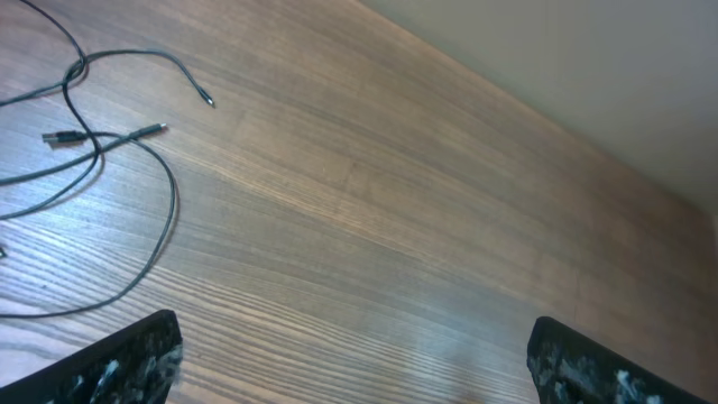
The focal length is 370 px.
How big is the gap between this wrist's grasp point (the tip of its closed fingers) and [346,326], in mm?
396

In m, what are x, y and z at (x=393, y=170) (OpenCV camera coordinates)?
(0.051, -0.050, 0.557)

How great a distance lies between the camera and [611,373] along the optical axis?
0.218ft

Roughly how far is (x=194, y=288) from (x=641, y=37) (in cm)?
72.4

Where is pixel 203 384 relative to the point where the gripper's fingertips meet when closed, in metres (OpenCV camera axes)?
(-0.169, 0.164, 0.297)

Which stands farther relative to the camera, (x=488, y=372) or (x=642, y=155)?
(x=642, y=155)

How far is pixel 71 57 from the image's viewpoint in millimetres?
416

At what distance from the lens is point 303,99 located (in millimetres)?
524

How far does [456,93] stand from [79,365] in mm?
666

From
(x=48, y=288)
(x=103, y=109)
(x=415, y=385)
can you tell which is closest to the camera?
(x=48, y=288)

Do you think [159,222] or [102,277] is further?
[159,222]

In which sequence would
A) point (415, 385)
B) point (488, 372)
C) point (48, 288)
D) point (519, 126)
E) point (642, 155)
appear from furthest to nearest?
1. point (642, 155)
2. point (519, 126)
3. point (488, 372)
4. point (415, 385)
5. point (48, 288)

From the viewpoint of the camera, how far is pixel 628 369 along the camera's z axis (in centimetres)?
6.5

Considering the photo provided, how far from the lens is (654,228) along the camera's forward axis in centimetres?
79.7

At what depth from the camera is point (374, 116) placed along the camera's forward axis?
0.57 metres

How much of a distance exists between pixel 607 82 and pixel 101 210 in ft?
2.61

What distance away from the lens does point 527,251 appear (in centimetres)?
62.8

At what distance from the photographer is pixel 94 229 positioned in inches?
15.19

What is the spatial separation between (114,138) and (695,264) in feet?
3.76

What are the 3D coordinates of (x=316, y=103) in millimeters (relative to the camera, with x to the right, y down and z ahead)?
(-63, -145, 531)

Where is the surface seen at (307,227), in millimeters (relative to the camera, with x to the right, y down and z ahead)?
(-69, 32, 482)

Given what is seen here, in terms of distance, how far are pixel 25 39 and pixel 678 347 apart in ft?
3.84

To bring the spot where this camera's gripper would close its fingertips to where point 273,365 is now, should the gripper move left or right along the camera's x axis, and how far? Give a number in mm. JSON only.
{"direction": "left", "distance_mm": 101}

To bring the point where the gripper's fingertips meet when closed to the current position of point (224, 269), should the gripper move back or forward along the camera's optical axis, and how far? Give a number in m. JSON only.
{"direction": "forward", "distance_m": 0.333}

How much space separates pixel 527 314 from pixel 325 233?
0.37 metres

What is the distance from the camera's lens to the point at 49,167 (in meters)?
0.38

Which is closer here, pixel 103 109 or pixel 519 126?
pixel 103 109
